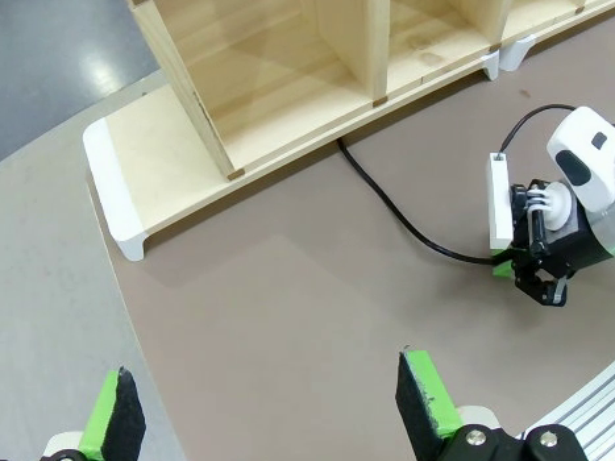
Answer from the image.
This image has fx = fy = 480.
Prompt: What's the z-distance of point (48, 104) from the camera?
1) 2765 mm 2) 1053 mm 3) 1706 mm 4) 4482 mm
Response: 3)

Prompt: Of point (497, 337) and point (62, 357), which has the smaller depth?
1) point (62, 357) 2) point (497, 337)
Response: 2)

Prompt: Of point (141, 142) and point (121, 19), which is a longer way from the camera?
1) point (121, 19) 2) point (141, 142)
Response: 1)

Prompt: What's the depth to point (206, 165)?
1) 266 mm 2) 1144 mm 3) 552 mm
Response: 3)

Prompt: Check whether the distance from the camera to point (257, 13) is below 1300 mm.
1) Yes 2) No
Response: 1)

